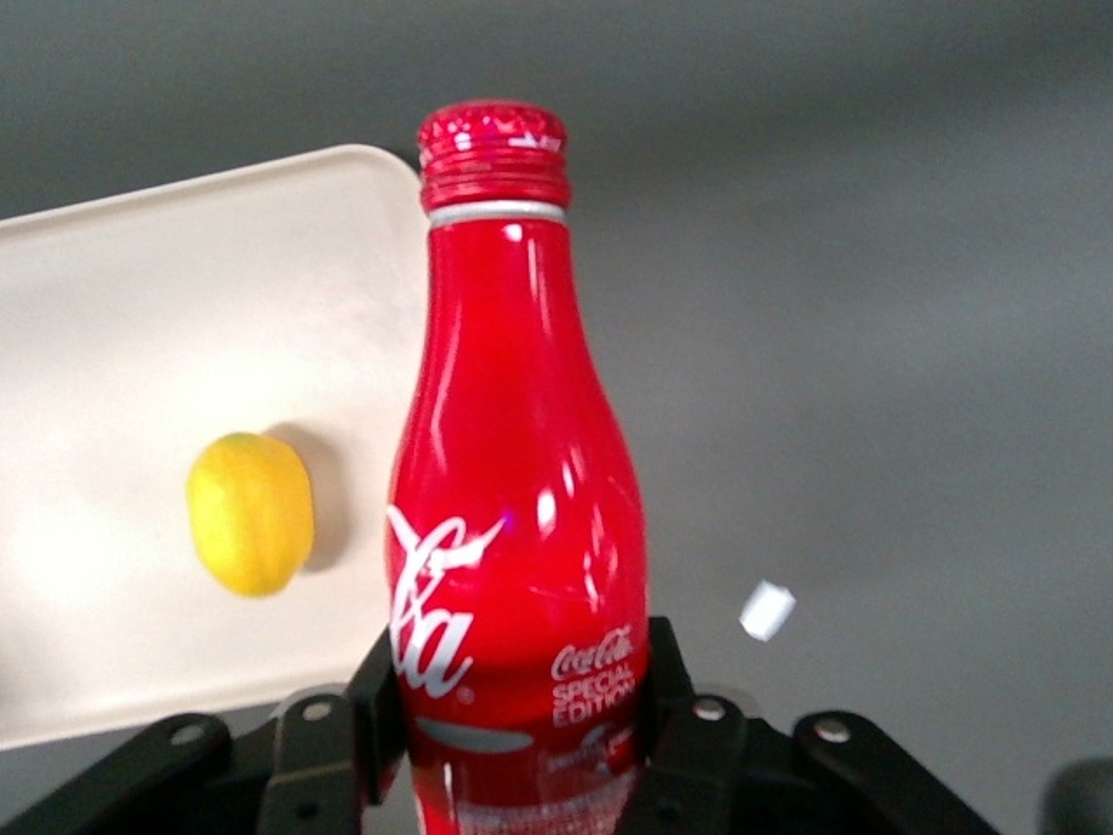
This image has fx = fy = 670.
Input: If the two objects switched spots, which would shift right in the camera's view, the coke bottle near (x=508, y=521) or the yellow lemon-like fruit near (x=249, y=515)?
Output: the yellow lemon-like fruit
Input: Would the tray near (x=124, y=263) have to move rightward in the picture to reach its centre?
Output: yes
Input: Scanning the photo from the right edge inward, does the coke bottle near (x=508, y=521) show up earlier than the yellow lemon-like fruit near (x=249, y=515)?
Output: yes
